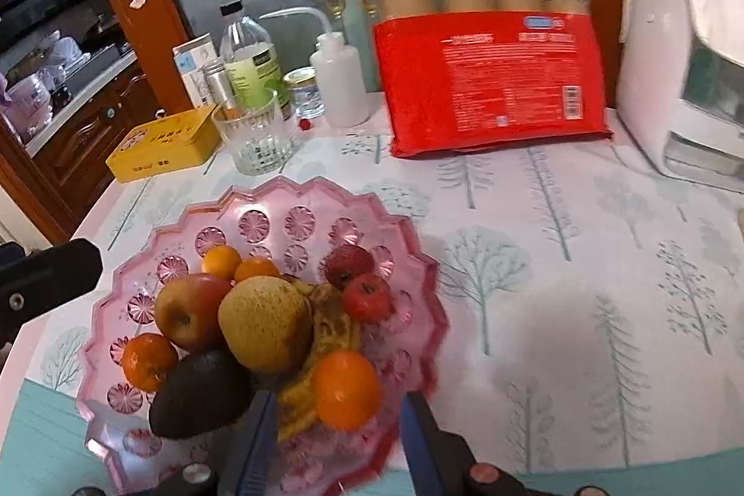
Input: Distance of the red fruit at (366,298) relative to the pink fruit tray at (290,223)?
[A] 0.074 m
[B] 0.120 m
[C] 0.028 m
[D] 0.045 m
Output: B
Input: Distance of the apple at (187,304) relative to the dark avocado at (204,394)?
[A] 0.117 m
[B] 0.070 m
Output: B
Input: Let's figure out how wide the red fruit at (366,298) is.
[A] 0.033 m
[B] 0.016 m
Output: A
